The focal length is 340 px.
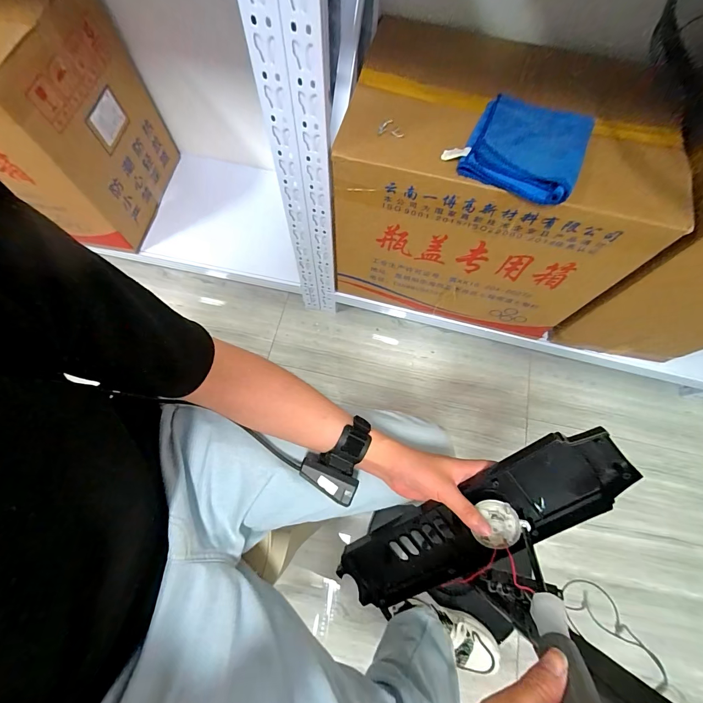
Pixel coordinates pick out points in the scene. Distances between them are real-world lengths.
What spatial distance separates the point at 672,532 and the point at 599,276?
2.747 feet

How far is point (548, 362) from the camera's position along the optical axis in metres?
1.083

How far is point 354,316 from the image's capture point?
3.670 ft

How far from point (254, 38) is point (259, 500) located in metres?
0.589

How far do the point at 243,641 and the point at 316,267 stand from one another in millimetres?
754

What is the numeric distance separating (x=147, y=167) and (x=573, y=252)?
114.2 centimetres

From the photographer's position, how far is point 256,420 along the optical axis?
0.385 m

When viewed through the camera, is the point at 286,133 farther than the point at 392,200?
No

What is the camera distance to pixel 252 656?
1.230 ft

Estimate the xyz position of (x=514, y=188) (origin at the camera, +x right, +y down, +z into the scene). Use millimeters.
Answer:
(257, -256, 538)

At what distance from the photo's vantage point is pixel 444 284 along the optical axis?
2.663 ft

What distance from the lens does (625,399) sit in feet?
3.445

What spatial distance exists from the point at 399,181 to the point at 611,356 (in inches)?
32.66

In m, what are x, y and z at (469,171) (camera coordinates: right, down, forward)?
(0.188, -0.287, 0.543)

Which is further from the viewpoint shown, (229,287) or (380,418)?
(229,287)

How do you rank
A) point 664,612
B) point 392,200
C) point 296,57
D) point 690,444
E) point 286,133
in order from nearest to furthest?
point 296,57
point 286,133
point 392,200
point 664,612
point 690,444

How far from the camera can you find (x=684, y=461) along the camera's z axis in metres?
1.019

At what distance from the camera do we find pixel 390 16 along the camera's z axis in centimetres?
66.9

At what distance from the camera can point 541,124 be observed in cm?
55.7

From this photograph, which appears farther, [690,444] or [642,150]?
[690,444]

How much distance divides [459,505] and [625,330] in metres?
0.842

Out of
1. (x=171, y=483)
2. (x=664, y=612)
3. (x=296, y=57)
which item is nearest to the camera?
(x=171, y=483)

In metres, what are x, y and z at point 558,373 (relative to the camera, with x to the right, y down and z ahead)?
(0.654, 0.070, 1.077)
